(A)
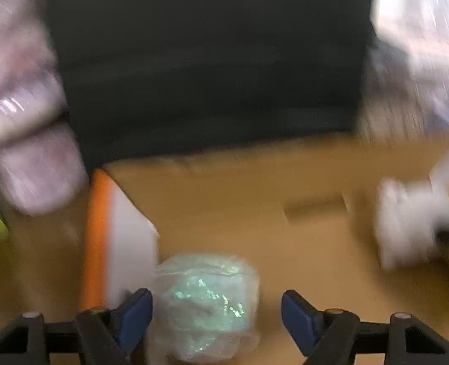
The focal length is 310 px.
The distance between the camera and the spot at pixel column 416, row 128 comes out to 30.5cm.
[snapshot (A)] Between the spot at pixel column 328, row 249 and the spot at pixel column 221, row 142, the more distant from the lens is the spot at pixel column 221, row 142.
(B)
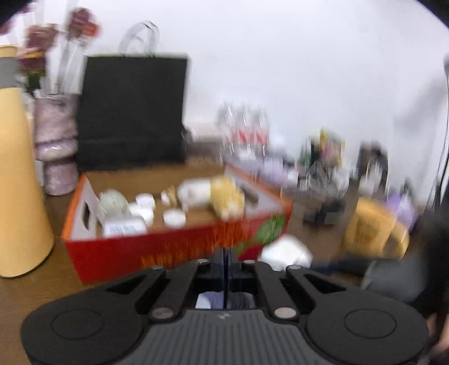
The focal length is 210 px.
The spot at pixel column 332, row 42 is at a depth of 61.8cm.
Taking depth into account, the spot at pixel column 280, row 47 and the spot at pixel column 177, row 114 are 46.5cm apart.
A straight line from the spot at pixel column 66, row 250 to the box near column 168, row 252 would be 17.7cm long.
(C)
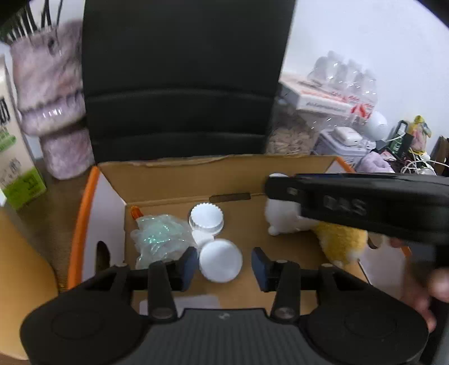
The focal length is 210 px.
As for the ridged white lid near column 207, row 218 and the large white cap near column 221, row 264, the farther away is the ridged white lid.
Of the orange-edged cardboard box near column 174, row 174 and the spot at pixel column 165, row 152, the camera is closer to the orange-edged cardboard box near column 174, row 174.
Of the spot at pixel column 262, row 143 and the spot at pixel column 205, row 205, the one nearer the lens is the spot at pixel column 205, row 205.
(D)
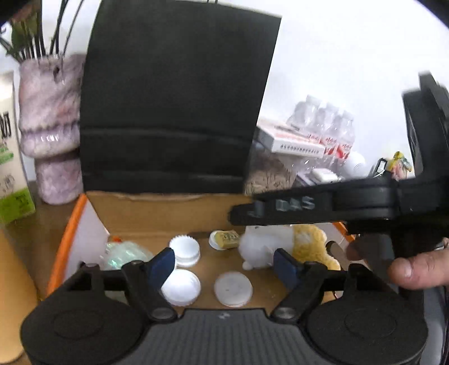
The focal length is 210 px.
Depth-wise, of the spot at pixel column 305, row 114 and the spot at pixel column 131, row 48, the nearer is the spot at pixel column 131, row 48.
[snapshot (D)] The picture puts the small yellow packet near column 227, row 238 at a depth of 27.5cm.
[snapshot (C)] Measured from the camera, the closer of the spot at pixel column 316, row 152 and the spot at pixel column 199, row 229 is the spot at pixel column 199, row 229.
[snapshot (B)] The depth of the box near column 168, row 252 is 24.5cm.
